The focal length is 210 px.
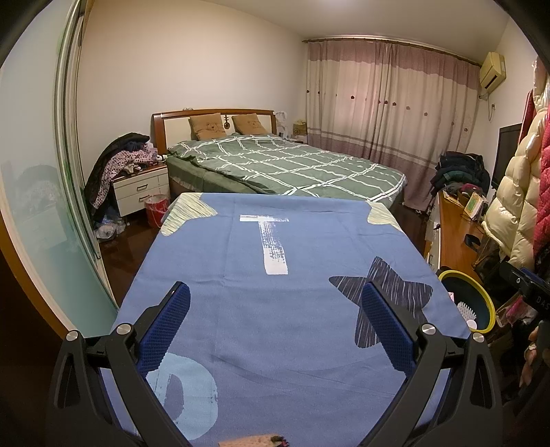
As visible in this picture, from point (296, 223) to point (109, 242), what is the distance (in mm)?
1880

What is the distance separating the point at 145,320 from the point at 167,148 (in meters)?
2.488

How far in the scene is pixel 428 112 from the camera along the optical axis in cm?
205.7

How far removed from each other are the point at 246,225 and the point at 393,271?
345 millimetres

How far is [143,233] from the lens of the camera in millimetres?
1726

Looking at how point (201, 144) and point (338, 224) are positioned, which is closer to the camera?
point (338, 224)

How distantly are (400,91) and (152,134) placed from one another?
11.041ft

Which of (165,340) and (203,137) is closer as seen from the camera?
(165,340)

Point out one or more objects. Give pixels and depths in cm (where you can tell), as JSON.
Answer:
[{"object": "green checked cover", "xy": [292, 169], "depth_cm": 166.9}, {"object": "small brown speckled scrap", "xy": [252, 440]}, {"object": "blue cloth-covered table", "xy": [275, 240], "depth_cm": 45.0}]

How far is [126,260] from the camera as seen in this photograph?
4.576ft

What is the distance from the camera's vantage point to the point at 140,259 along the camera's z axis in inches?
56.27

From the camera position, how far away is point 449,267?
26.28 inches

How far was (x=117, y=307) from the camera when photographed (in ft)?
3.058

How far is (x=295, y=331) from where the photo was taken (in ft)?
0.868

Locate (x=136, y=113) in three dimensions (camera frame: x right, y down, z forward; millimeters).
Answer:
(-1474, -1220, 1692)

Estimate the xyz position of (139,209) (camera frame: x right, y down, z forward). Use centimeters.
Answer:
(-131.0, -17.2, 178.6)

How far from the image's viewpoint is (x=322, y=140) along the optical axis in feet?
11.028

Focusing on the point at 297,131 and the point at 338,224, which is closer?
the point at 338,224
